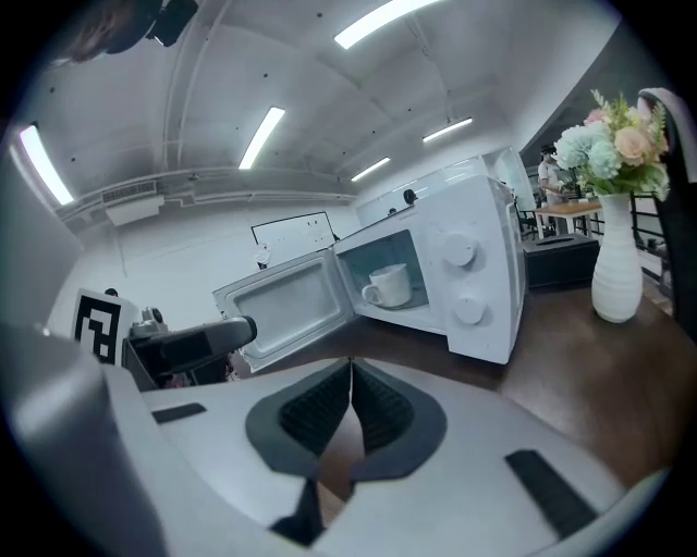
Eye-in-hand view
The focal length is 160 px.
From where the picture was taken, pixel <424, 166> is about 4.29 metres away.
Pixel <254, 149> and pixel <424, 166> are 4.69 metres apart.
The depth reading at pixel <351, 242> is 0.41 metres.
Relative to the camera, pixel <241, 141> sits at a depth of 2.26 metres.
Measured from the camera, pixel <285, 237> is 2.22 metres away.
